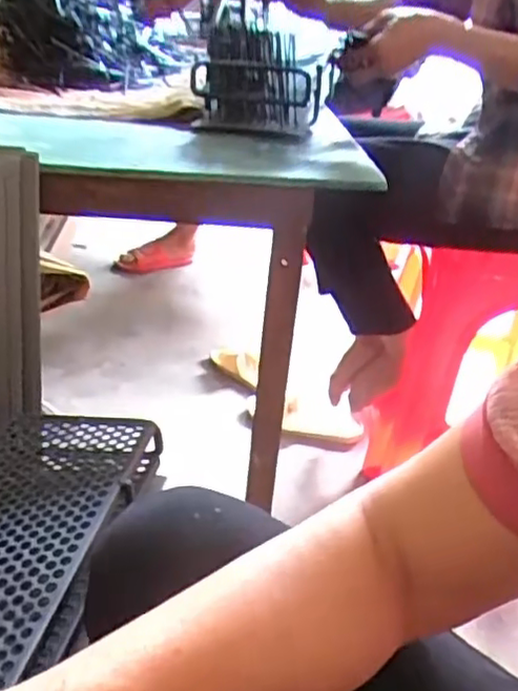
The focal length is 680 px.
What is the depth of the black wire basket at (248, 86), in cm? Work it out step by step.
Edge pixels: (189, 79), (321, 79)
Physical size ≈ 17.1 cm
Size in pixels = 321 - 189 = 132 px
Depth = focal length · physical size / size in pixels = 680 · 17.1 / 132 = 88.1 cm
